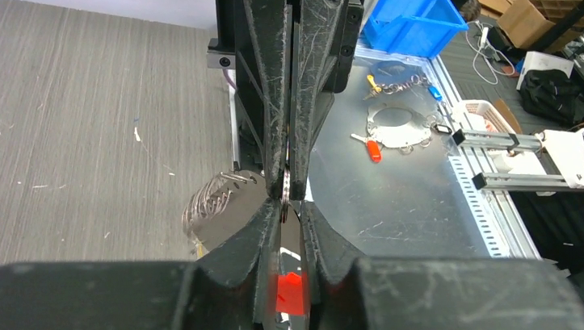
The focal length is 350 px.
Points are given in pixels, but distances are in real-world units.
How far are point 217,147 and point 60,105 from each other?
9.76 inches

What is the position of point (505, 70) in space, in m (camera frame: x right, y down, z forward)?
(1.712, -0.759, 2.762)

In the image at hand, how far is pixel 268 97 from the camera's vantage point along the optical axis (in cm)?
13.3

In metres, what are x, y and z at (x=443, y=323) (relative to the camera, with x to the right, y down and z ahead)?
(0.014, 0.014, 0.031)

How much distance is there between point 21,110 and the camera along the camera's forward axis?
0.516m

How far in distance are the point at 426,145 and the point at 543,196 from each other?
0.392 m

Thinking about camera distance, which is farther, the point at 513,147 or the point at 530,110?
the point at 530,110

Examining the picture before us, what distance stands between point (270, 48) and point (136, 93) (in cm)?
53.2

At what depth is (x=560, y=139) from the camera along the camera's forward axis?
0.823 m

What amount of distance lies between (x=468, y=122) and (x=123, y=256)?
0.775 m

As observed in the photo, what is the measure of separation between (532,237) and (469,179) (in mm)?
342

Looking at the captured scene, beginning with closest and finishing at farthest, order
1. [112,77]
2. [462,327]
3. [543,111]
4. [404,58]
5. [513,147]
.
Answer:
[462,327] → [112,77] → [513,147] → [404,58] → [543,111]

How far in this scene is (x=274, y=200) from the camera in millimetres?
135

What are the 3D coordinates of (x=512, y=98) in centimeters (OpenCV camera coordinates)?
(163.4, -49.1, 255.2)

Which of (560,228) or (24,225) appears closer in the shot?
(24,225)

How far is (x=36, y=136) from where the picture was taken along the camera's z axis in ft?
1.648

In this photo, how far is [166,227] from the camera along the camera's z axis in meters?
0.492

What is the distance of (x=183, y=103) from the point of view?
2.006 ft

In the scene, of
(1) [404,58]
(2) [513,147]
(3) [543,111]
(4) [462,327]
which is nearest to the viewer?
(4) [462,327]

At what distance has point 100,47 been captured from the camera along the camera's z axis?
623 millimetres

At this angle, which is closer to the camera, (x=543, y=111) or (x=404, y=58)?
(x=404, y=58)

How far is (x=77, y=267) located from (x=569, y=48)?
392.3 cm

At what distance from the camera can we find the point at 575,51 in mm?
2959
